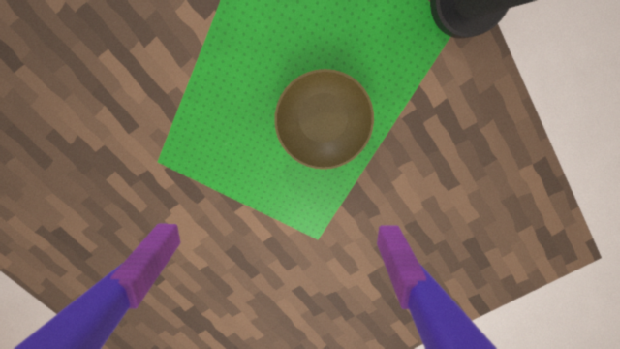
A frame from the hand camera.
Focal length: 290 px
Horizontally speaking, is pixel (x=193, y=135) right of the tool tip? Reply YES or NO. NO
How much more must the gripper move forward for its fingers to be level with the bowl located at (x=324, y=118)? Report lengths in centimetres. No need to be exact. 29 centimetres
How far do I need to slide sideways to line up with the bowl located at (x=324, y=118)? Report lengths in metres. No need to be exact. right 0.04 metres
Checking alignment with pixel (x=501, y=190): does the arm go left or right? right
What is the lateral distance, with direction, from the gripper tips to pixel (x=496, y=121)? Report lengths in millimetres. right 275 millimetres
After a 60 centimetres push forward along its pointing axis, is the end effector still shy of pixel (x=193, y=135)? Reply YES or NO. NO
